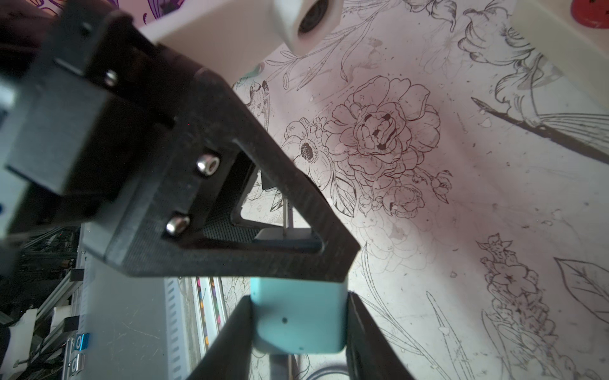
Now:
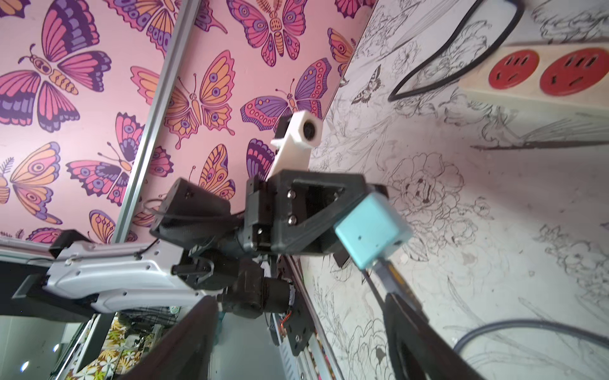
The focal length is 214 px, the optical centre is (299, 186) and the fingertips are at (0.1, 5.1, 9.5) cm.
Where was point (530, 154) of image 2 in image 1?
[537, 143]
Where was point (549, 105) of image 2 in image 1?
[605, 86]
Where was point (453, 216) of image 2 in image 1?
[404, 180]
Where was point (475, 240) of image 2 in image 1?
[415, 217]
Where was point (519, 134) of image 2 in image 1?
[540, 109]
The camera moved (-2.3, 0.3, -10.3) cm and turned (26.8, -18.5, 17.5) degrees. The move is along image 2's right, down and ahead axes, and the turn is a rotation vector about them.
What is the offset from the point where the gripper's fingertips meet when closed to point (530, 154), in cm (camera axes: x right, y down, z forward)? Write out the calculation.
Same point in image 1: (537, 143)
Lens distortion: small
Corrected for the turn = (537, 143) rotated by (-26.8, 18.5, -17.5) degrees = (717, 130)
Shift in x = 717 - 530 = 187 px
Pixels from centre = 717 - 299 = 418 px
Depth = (focal length · move right - pixels from centre · move ahead) / shift = (214 · (-2.3) - 418 · (-10.3)) / 187 = (-492.2 - (-4305.4)) / 187 = 3813.2 / 187 = 20.4 cm
Right of the camera ≈ 22.2 cm
Down from the camera ≈ -2.8 cm
Offset = (right, down, depth) - fingertips = (22.2, -2.8, 20.4) - (0.1, 5.1, 9.5) = (22.1, -7.9, 10.9) cm
Would closing now pinch that exact spot? no
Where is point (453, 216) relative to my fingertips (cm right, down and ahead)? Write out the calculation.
Same point in image 1: (404, 180)
Lens distortion: small
Corrected for the turn = (404, 180) rotated by (-26.8, 18.5, -17.5) degrees = (531, 240)
Shift in x = 531 - 453 = 78 px
Pixels from centre = 531 - 299 = 232 px
Depth = (focal length · move right - pixels from centre · move ahead) / shift = (214 · (-2.3) - 232 · (-10.3)) / 78 = (-492.2 - (-2389.6)) / 78 = 1897.4 / 78 = 24.3 cm
Right of the camera ≈ 17.6 cm
Down from the camera ≈ 3.2 cm
Offset = (right, down, depth) - fingertips = (17.6, 3.2, 24.3) - (0.1, 5.1, 9.5) = (17.5, -1.9, 14.8) cm
Would closing now pinch that exact spot? no
